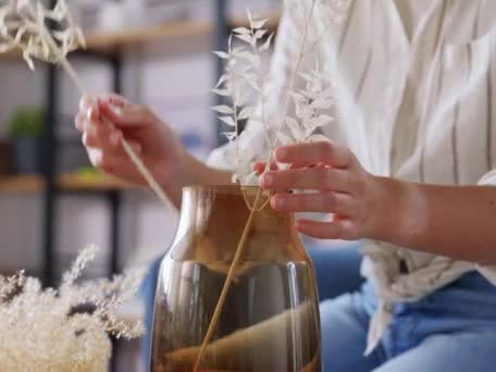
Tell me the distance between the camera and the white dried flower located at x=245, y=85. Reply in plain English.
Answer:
From the viewpoint of this photo, the white dried flower located at x=245, y=85 is 1.16 m away.
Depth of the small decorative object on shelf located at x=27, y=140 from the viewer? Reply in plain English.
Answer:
Looking through the camera, the small decorative object on shelf located at x=27, y=140 is about 3.60 m away.
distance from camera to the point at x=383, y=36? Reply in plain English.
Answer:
The z-distance from the camera to the point at x=383, y=36 is 1.64 m.
